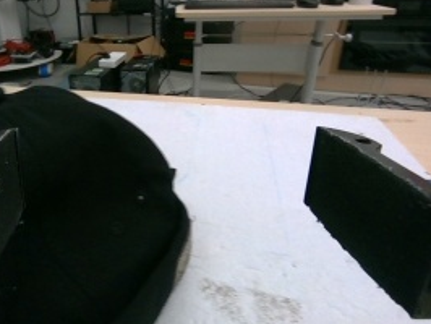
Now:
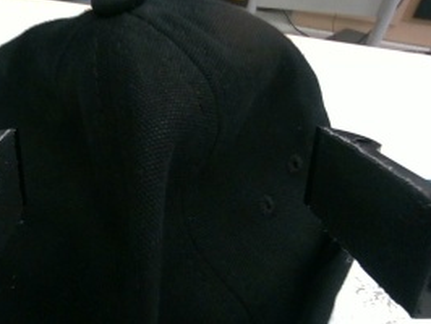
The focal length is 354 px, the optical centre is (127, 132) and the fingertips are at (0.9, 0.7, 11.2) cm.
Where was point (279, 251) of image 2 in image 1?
[124, 261]
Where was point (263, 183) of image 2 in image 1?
[114, 212]
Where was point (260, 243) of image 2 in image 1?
[108, 256]
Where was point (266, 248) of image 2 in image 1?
[113, 259]
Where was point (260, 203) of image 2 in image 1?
[111, 227]
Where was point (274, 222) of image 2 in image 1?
[123, 239]
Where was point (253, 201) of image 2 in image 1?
[105, 226]
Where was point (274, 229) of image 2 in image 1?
[123, 244]
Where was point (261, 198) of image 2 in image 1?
[112, 223]
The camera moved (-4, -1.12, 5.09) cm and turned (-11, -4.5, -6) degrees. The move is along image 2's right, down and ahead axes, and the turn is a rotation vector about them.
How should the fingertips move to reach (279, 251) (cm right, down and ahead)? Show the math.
Same point in image 1: (124, 261)
Lens distortion: small
With the camera's turn undone = (124, 261) rotated by (11, 4.5, 6) degrees = (142, 189)
Disparity in x = 142 − 279 = -137 px
Pixels from centre = 142 − 127 = 15 px
Depth = (focal length × move right − pixels from centre × move ahead) / disparity = (354 × (-4) − 15 × 5.09) / (-137) = (-1416 − 76.35) / (-137) = -1492.35 / (-137) = 10.9 cm
Right of the camera = (x − centre x) × depth / focal length = (279 − 127) × 10.9 / 354 = 4.7 cm
Down from the camera = (y − centre y) × depth / focal length = (251 − 132) × 10.9 / 354 = 3.7 cm
Offset = (right, down, depth) − fingertips = (4.7, 3.7, 10.9) − (0.9, 0.7, 11.2) = (3.8, 3.0, -0.3) cm
Is that point where the fingertips would close? no
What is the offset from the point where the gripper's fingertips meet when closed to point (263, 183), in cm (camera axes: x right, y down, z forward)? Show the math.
Same point in image 1: (114, 212)
Lens distortion: small
With the camera's turn undone = (114, 212) rotated by (11, 4.5, 6) degrees = (137, 142)
Disparity in x = 137 − 263 = -126 px
Pixels from centre = 137 − 127 = 10 px
Depth = (focal length × move right − pixels from centre × move ahead) / disparity = (354 × (-4) − 10 × 5.09) / (-126) = (-1416 − 50.9) / (-126) = -1466.9 / (-126) = 11.6 cm
Right of the camera = (x − centre x) × depth / focal length = (263 − 127) × 11.6 / 354 = 4.5 cm
Down from the camera = (y − centre y) × depth / focal length = (183 − 132) × 11.6 / 354 = 1.7 cm
Offset = (right, down, depth) − fingertips = (4.5, 1.7, 11.6) − (0.9, 0.7, 11.2) = (3.6, 1.0, 0.4) cm
Is that point where the fingertips would close? maybe
